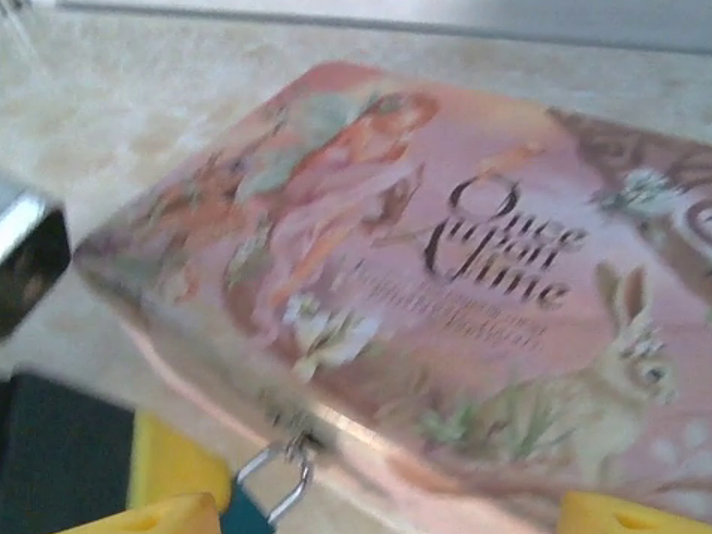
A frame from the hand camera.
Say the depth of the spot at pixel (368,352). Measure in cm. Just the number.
18.8

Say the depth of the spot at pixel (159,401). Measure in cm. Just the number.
29.1

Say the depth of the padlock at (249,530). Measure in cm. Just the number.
18.2

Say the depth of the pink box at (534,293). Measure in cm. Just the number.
19.4

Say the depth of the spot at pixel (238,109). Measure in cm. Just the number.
48.1

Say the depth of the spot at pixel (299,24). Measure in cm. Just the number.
58.0

